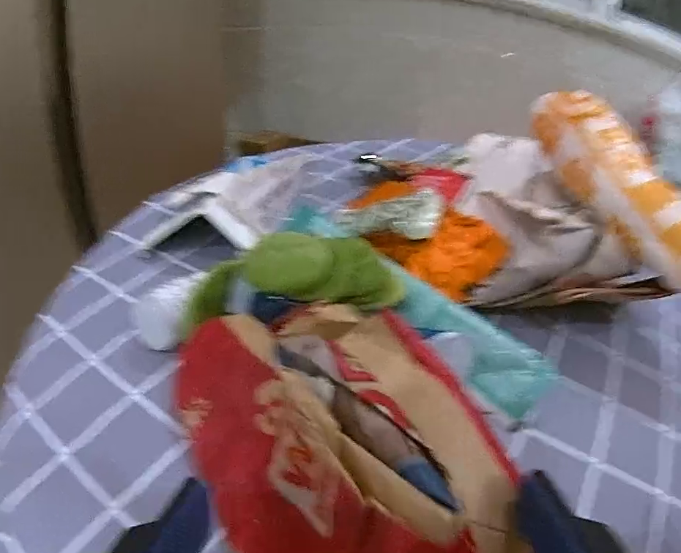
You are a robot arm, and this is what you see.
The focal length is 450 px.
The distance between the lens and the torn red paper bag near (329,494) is 96 mm.
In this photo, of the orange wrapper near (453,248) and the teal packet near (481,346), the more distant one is the orange wrapper.
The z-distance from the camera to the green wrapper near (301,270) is 171 mm.
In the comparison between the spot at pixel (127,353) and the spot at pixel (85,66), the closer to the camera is the spot at pixel (127,353).
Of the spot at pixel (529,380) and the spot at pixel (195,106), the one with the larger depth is the spot at pixel (195,106).
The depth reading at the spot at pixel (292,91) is 1369 mm.
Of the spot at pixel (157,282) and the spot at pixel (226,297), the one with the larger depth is the spot at pixel (157,282).
